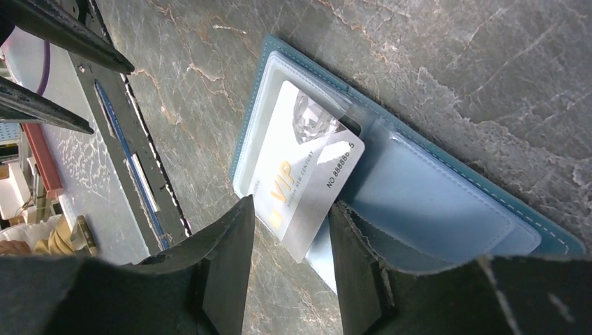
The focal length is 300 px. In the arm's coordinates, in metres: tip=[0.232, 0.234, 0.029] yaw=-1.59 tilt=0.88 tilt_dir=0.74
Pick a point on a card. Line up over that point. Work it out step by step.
Card: pixel (311, 148)
Spot straight below the gripper: (300, 198)
Error right in the image ≈ 0.006 m
Error up in the image ≈ 0.027 m
Image right, in the arm's axes = (cos(yaw), sin(yaw)) = (cos(-1.59), sin(-1.59)) = (-0.019, -1.000)
Image up, in the arm's axes = (-sin(yaw), cos(yaw)) = (1.000, -0.019)
Move = error right × image right + error up × image up = 0.006 × (-0.019, -1.000) + 0.027 × (1.000, -0.019) = (0.027, -0.007) m
Target = tip + move = (0.232, 0.234) + (0.027, -0.007) = (0.259, 0.227) m
Distance to move = √(0.027² + (-0.007)²) = 0.028 m
Lined up before the move (within 0.02 m)? 0.028 ≥ 0.02, so no
